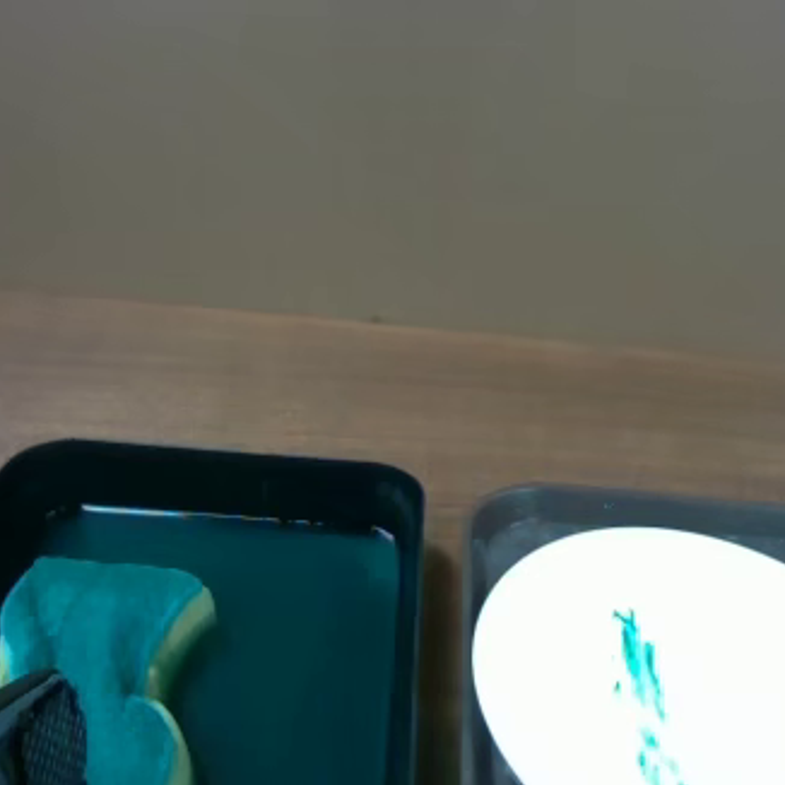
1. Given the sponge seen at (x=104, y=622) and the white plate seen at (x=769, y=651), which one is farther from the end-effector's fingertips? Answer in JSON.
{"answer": "white plate"}
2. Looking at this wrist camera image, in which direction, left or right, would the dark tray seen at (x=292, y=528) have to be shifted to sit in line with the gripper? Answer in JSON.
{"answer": "right"}
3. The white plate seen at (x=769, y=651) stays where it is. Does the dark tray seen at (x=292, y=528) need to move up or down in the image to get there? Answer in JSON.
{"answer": "down"}
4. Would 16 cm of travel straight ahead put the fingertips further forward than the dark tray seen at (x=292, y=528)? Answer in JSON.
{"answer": false}
